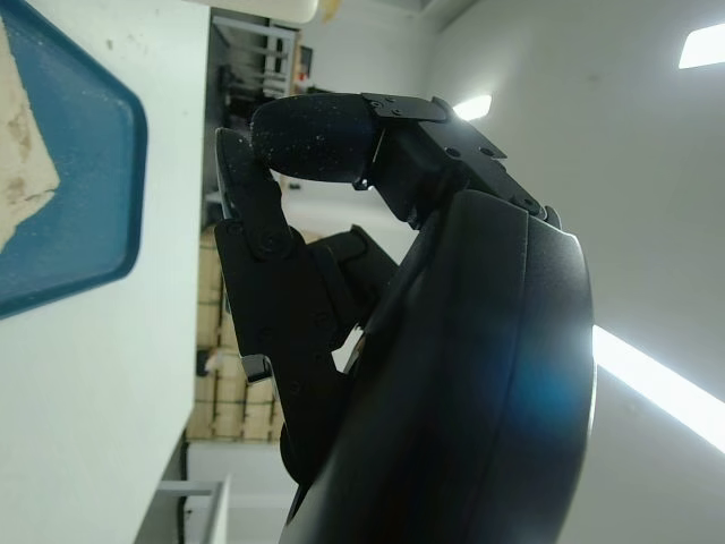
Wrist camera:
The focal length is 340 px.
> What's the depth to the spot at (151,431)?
48.3 cm
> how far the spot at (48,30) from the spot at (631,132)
286.7 cm
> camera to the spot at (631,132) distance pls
214.2 cm
